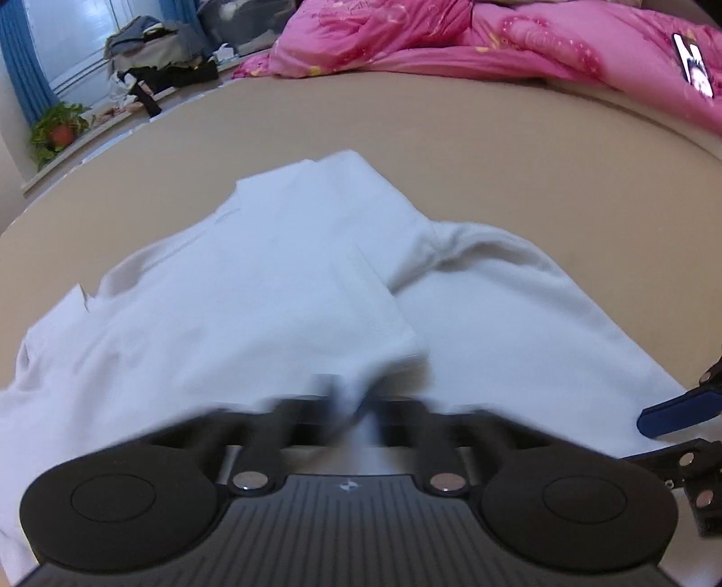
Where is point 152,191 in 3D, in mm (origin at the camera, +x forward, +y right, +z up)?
(440, -318, 171)

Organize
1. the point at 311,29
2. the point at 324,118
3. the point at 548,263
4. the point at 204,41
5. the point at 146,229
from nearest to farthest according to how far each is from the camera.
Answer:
the point at 548,263
the point at 146,229
the point at 324,118
the point at 311,29
the point at 204,41

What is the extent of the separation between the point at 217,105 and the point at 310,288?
2.928 feet

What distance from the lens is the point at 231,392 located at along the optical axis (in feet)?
0.53

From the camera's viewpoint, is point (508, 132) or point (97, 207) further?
point (97, 207)

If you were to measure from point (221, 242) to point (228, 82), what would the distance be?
4.250 ft

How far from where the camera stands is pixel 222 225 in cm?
27.9

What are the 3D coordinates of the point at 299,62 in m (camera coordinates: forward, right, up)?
(0.806, -0.164, 0.704)

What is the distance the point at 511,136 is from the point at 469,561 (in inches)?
18.77

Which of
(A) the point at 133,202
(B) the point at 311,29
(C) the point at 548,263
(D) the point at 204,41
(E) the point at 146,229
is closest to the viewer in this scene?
(C) the point at 548,263

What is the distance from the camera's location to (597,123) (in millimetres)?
423

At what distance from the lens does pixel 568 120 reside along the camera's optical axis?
42.8 cm

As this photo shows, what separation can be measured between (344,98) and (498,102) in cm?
29.8

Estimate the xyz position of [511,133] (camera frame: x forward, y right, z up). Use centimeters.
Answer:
(39.2, 21.7, 23.2)

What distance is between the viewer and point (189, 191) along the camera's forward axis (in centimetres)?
40.1

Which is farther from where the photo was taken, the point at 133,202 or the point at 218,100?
the point at 218,100

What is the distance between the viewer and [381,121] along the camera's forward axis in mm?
459

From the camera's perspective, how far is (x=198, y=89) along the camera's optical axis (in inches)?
55.07

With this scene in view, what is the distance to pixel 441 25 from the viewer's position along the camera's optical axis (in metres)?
0.64

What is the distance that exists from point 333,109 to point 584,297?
0.53 meters

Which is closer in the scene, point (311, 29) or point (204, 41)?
point (311, 29)

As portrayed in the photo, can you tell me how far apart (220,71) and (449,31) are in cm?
136.6

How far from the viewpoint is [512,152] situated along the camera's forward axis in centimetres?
35.0
